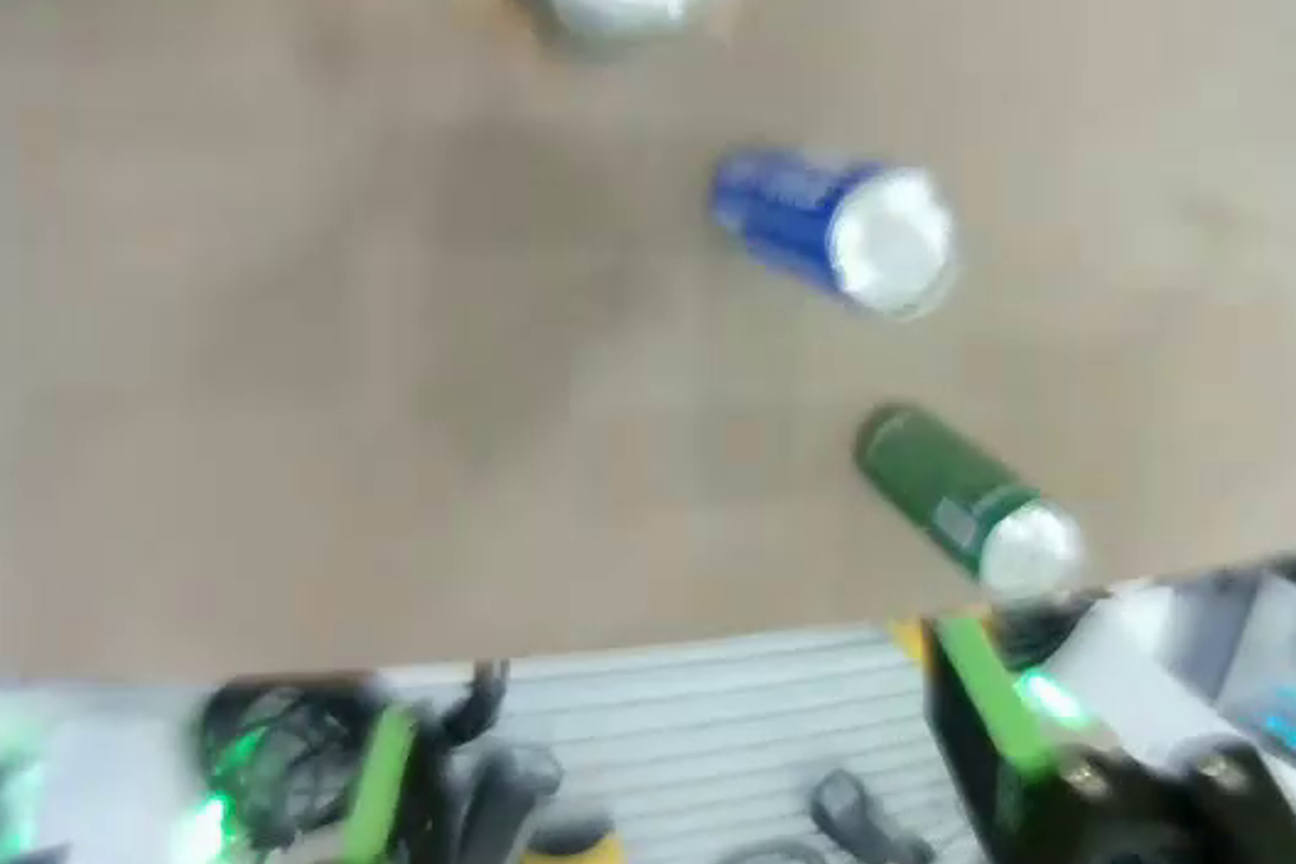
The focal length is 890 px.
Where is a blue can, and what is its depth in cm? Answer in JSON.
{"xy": [833, 234], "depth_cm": 28.9}
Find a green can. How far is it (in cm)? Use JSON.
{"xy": [968, 504], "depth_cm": 38.2}
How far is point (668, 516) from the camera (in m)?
0.462
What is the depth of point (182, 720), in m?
0.529
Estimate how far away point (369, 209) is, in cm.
36.7
